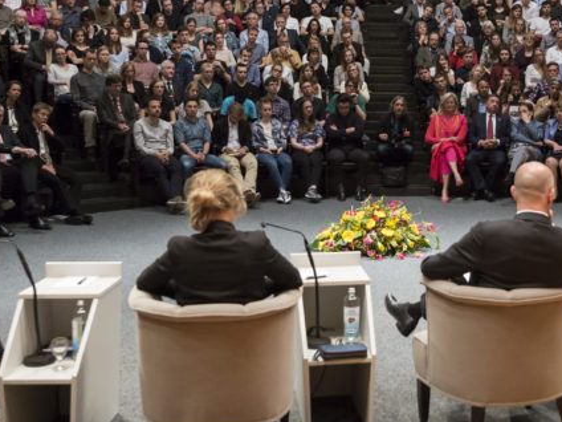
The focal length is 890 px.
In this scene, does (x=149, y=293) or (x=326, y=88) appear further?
(x=326, y=88)

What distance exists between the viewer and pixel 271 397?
321cm

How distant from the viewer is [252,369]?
316cm

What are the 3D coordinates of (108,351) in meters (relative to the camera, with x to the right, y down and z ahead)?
(-0.67, 0.54, 3.73)

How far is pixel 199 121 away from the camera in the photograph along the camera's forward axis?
922 centimetres

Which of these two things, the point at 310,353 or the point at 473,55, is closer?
the point at 310,353

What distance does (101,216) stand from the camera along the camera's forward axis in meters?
8.76

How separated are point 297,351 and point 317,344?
139mm

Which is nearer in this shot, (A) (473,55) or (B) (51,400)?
(B) (51,400)

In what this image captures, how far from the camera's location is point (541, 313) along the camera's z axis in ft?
10.6

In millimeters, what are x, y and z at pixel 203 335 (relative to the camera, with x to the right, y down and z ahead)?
(-249, 408, 3103)

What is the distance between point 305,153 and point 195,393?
648cm

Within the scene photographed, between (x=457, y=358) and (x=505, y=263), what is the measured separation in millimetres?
405

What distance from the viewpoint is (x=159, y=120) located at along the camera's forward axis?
357 inches

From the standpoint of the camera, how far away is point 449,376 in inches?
133

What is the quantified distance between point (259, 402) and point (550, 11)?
385 inches

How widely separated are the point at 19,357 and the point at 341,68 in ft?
24.6

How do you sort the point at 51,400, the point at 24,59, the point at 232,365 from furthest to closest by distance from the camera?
the point at 24,59 → the point at 51,400 → the point at 232,365

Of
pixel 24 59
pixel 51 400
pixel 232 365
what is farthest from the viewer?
pixel 24 59

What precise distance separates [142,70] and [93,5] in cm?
146

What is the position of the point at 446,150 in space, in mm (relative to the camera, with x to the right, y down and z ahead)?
(1766, -640, 9437)

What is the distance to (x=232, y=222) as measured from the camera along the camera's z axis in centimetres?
320

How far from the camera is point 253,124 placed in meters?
9.45
